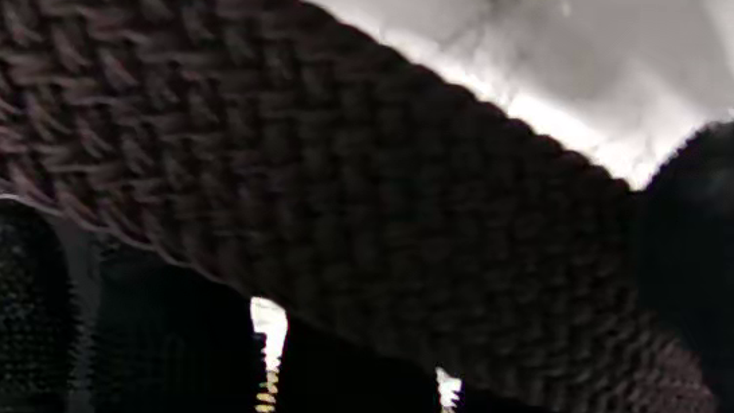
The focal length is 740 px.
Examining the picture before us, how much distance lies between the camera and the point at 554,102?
0.538 ft

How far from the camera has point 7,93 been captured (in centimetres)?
7.5

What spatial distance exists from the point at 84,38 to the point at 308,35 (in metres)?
0.02

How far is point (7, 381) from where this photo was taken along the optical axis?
93 mm

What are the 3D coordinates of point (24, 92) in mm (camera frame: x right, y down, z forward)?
(-36, -12, 75)

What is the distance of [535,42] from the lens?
0.15 meters

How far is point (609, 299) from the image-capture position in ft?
0.31

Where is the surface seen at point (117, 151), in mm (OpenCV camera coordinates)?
(-27, -6, 78)

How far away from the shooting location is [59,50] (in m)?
0.07

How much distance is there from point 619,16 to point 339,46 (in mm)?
78

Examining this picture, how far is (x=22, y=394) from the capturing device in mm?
94

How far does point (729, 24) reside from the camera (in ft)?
0.45

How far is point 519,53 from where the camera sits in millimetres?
150

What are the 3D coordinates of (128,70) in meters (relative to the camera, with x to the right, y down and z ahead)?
(-0.025, -0.014, 0.076)
